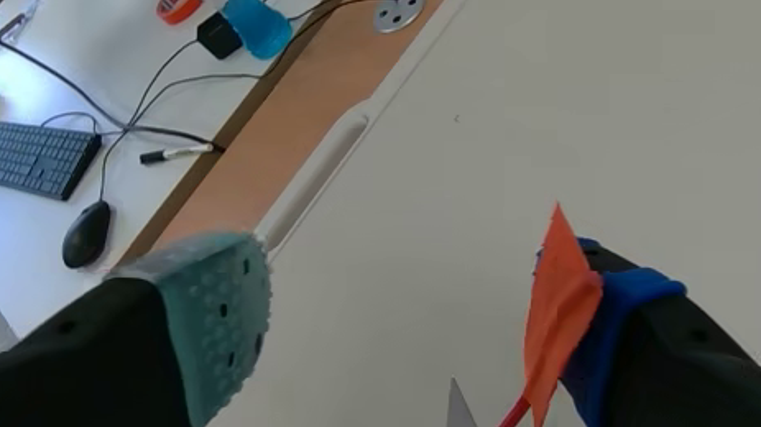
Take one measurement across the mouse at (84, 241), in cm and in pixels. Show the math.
True span ≈ 10.1 cm
Edge pixels: (71, 268), (104, 202)
Span in the image = √((104 − 71)² + (268 − 202)²) = 74 px
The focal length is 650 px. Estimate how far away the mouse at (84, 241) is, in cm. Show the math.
Depth = focal length × true span / span in the image = 650 × 10.1 / 74 = 88.7 cm
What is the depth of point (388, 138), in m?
0.383
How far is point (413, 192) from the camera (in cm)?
35.5
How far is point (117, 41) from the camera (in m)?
1.164
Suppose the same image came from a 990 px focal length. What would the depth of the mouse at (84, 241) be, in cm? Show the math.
Depth = focal length × true span / span in the image = 990 × 10.1 / 74 = 135.1 cm
